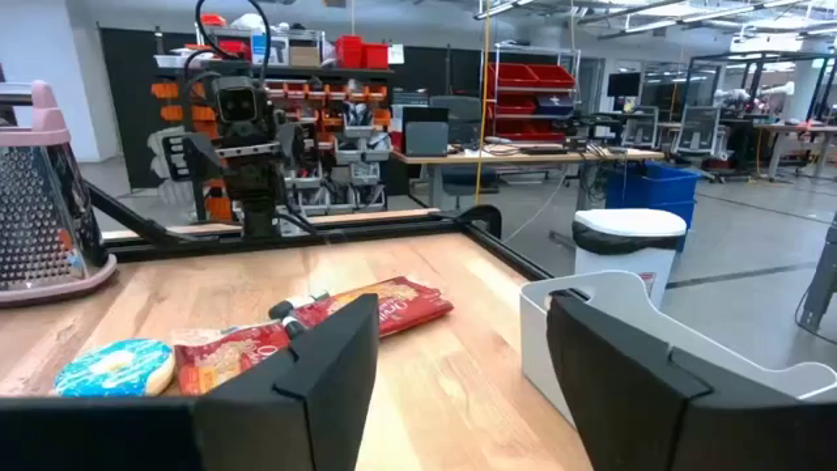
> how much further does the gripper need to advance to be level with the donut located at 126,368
19.4 centimeters
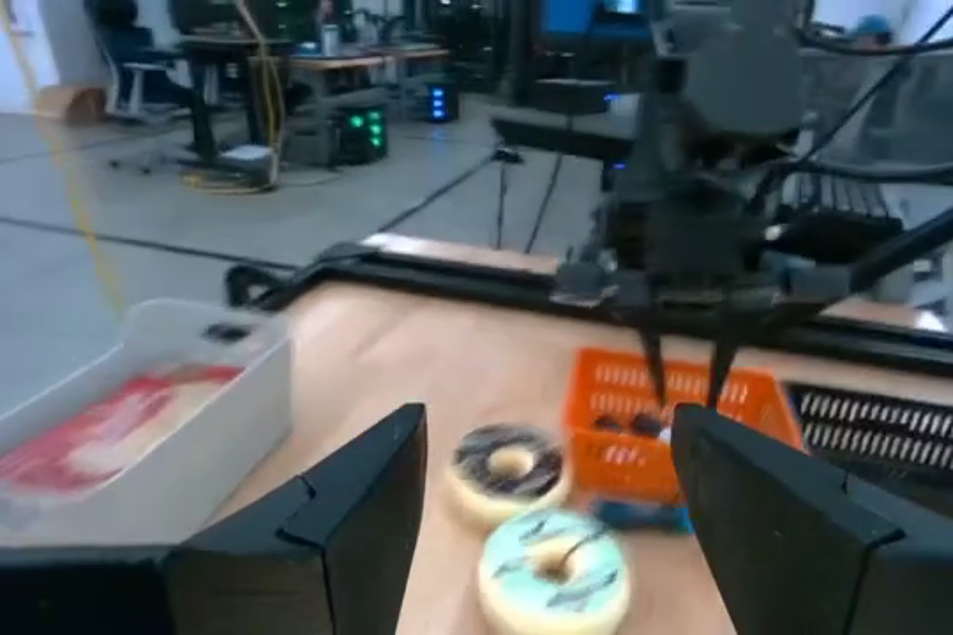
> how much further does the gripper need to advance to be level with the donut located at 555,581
14.4 centimeters
